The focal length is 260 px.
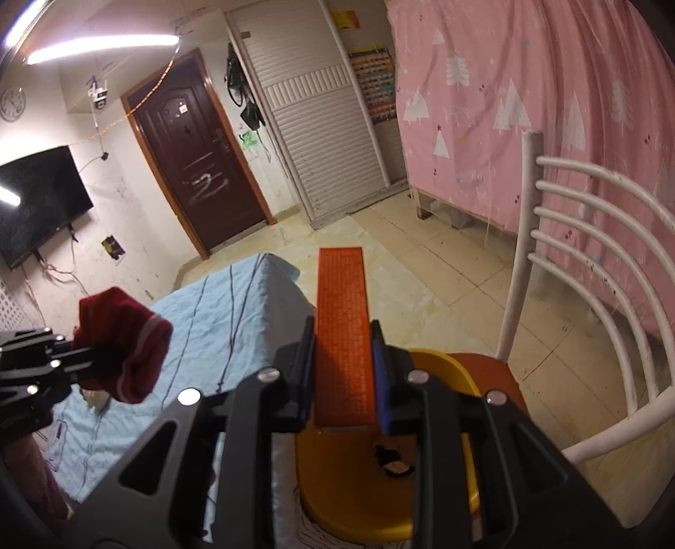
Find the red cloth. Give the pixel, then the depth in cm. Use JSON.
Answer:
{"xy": [127, 342], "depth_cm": 10.1}

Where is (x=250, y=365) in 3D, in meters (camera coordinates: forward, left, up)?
(0.221, 0.086, -0.093)

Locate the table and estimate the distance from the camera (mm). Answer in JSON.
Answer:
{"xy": [236, 313], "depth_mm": 283}

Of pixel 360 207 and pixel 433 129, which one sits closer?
pixel 433 129

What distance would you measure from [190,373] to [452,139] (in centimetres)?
135.5

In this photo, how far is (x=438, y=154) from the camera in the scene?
4.086ft

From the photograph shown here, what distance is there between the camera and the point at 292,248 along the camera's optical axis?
6.745ft

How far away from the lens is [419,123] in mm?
1262

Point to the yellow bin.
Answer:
[346,507]

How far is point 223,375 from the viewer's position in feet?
0.715

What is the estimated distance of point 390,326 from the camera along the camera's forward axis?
1149 millimetres

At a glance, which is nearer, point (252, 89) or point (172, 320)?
point (172, 320)

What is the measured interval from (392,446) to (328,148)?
1.946 m

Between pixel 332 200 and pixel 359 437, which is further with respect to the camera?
pixel 332 200

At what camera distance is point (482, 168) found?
3.332ft

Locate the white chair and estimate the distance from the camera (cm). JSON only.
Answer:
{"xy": [531, 183], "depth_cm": 26.2}

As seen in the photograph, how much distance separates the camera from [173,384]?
22.2cm

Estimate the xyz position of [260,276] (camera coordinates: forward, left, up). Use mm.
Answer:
(337, 109, -14)

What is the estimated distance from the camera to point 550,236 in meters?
0.259

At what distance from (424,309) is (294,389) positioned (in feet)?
3.801

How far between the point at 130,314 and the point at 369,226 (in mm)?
1860

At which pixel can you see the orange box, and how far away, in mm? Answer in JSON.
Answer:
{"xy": [344, 330], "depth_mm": 107}
